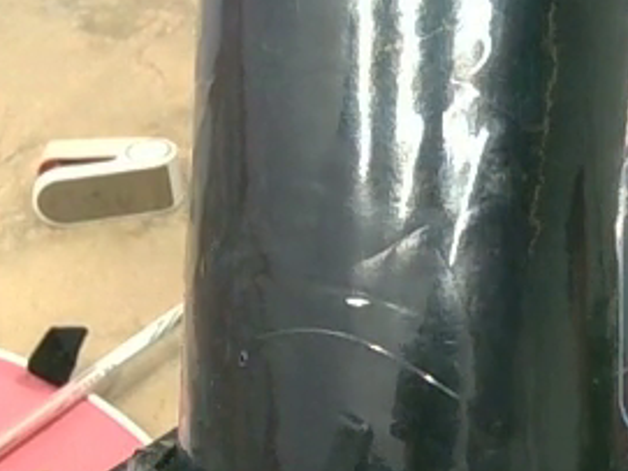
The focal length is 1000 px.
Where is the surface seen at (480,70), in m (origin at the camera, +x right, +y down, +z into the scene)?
(0.018, -0.018, 0.108)

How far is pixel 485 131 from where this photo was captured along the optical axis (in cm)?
10.7

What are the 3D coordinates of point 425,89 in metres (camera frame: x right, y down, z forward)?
(0.012, -0.016, 0.108)

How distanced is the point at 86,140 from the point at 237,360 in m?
0.455

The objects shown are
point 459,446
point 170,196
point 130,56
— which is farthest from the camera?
point 130,56

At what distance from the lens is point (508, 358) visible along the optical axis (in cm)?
10.4

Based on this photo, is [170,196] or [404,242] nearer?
[404,242]

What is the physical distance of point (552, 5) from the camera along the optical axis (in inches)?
4.33

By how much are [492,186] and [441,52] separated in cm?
1.6

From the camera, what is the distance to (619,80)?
0.114m

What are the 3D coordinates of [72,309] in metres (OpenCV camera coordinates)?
(-0.097, 0.031, 0.438)

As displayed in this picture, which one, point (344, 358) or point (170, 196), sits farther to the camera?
point (170, 196)

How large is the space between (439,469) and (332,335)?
1.8 centimetres

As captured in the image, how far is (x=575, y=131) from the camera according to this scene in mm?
109

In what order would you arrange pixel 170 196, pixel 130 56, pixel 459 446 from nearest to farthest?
pixel 459 446 < pixel 170 196 < pixel 130 56

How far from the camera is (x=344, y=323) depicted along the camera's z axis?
107 millimetres

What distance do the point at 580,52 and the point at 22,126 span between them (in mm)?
491

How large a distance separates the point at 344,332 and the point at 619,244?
0.110 ft

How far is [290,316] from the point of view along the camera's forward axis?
0.110 meters

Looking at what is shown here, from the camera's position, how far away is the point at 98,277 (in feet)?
1.500

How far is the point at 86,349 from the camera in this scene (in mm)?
417

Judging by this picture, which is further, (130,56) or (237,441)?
(130,56)
